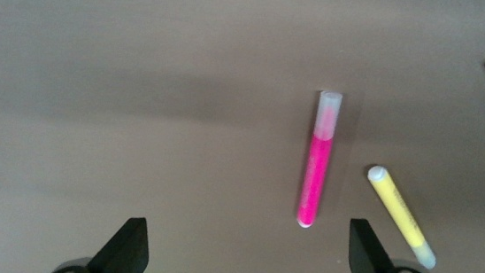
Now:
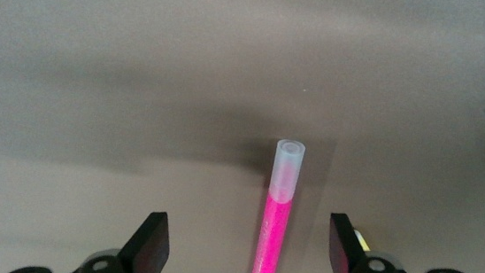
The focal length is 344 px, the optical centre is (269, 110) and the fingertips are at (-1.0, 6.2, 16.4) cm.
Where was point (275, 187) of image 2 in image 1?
[319, 128]
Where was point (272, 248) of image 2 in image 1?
[317, 180]
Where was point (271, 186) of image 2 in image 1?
[315, 127]
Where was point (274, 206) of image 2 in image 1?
[318, 143]
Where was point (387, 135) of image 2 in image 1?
[404, 85]
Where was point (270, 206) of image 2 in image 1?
[315, 144]
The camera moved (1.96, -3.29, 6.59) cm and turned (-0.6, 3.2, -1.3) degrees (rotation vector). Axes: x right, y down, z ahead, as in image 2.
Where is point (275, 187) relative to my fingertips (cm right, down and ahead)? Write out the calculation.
Match in image 1: (319, 128)
Lens distortion: small
Without the rotation = (319, 128) rotated by (0.6, -3.2, 1.3) degrees = (299, 125)
Shift in y = 125 - 187 = -62 px
Pixels from centre = 125 - 110 = 15 px
Depth = (focal length × move down - pixels from centre × move ahead) / shift = (344 × (-3.29) - 15 × 6.59) / (-62) = (-1131.76 - 98.85) / (-62) = -1230.61 / (-62) = 19.8 cm
Right of the camera = (x - centre x) × depth / focal length = (275 - 269) × 19.8 / 344 = 0.3 cm
Down from the camera = (y - centre y) × depth / focal length = (187 - 110) × 19.8 / 344 = 4.4 cm
Offset = (right, down, depth) - fingertips = (0.3, 4.4, 19.8) - (-1.0, 6.2, 16.4) = (1.3, -1.8, 3.4) cm
Between the fingers? no
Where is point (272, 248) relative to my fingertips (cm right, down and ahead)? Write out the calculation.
Match in image 1: (317, 180)
Lens distortion: small
Without the rotation = (317, 180) rotated by (0.6, -3.2, 1.3) degrees = (296, 177)
Shift in y = 177 - 248 = -71 px
Pixels from centre = 177 - 110 = 67 px
Depth = (focal length × move down - pixels from centre × move ahead) / shift = (344 × (-3.29) - 67 × 6.59) / (-71) = (-1131.76 - 441.53) / (-71) = -1573.29 / (-71) = 22.2 cm
Right of the camera = (x - centre x) × depth / focal length = (272 - 269) × 22.2 / 344 = 0.2 cm
Down from the camera = (y - centre y) × depth / focal length = (248 - 110) × 22.2 / 344 = 8.9 cm
Offset = (right, down, depth) - fingertips = (0.2, 8.9, 22.2) - (-1.0, 6.2, 16.4) = (1.2, 2.7, 5.8) cm
Between the fingers? no
